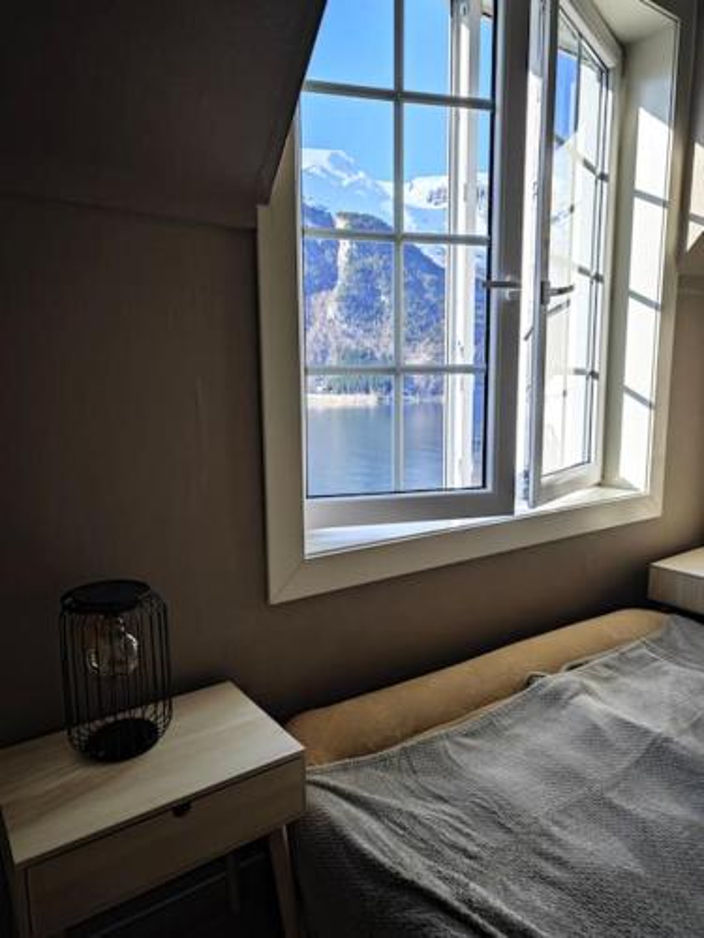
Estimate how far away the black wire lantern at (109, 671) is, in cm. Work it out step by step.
Edge pixels: (108, 579), (119, 762)
True span: about 30.5 cm
Span in pixels = sqrt((119 - 108)^2 + (762 - 579)^2) = 183 px
Focal length: about 640 px
Distance from the camera = focal length * true span / span in pixels = 640 * 30.5 / 183 = 106.7 cm
